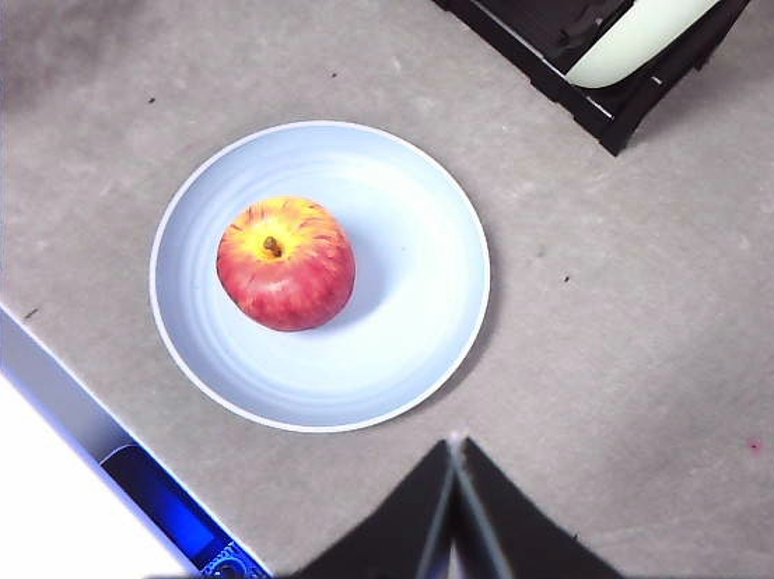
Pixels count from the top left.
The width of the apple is 7 centimeters.
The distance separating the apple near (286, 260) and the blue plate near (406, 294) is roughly 10 centimeters.
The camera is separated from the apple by 33 centimeters.
